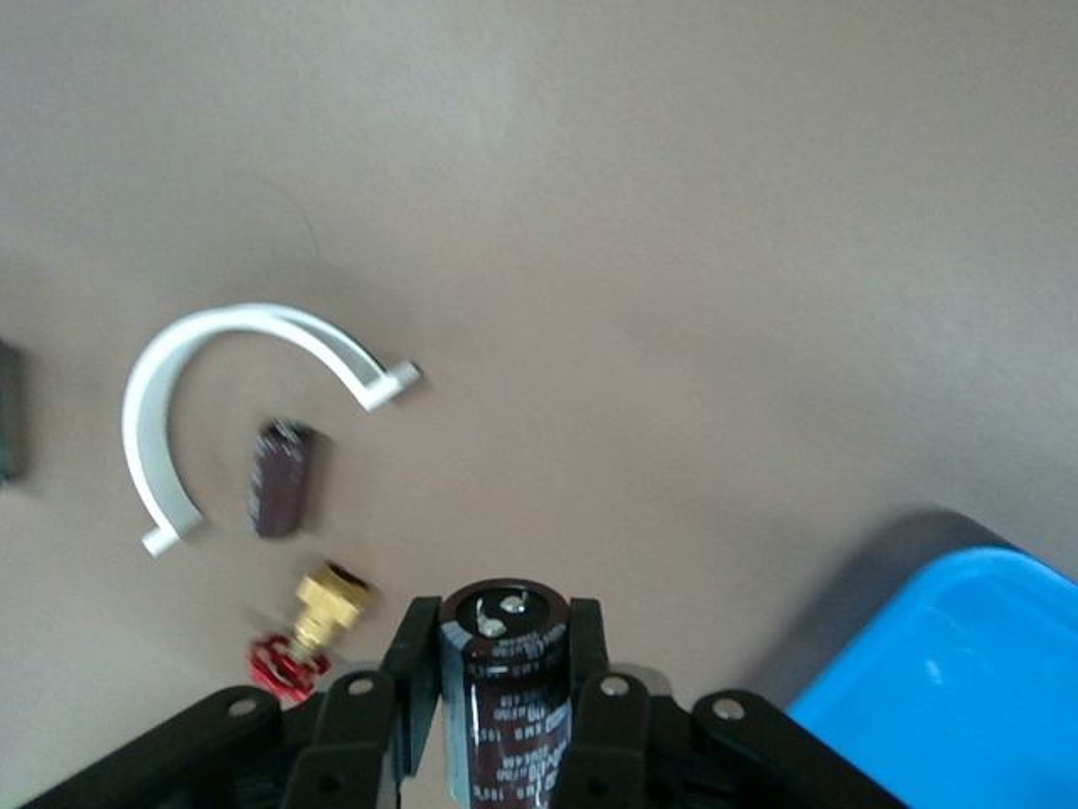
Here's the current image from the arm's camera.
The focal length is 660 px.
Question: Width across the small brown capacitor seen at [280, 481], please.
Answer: 31 millimeters

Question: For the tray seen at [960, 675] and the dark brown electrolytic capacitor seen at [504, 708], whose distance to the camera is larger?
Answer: The tray

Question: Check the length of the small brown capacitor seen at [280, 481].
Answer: 66 millimeters

